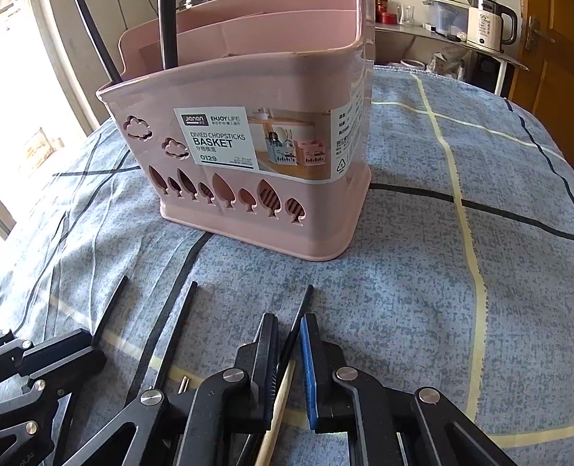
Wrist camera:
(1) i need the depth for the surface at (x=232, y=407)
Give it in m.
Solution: That's 0.064 metres.
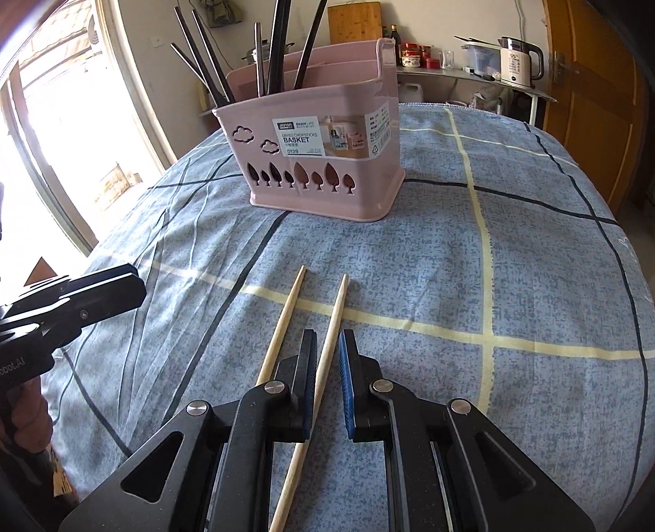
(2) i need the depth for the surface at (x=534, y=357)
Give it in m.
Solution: That's 0.100 metres.
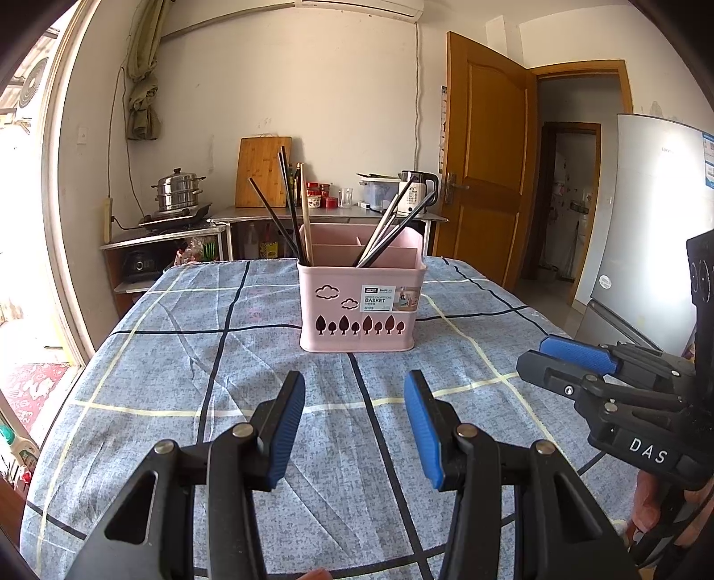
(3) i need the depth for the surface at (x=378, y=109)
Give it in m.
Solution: That's 1.412 metres.
